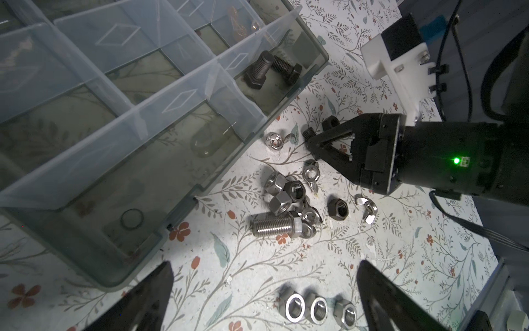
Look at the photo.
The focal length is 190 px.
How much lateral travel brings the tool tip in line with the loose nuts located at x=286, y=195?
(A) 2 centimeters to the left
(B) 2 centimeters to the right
(B)
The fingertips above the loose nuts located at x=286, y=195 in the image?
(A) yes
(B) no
(B)
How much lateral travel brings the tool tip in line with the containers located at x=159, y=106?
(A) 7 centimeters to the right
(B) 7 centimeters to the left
(B)
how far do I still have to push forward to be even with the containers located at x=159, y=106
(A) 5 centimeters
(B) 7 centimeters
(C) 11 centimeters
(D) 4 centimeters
(B)
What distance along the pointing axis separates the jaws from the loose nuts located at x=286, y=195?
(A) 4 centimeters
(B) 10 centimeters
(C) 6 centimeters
(B)
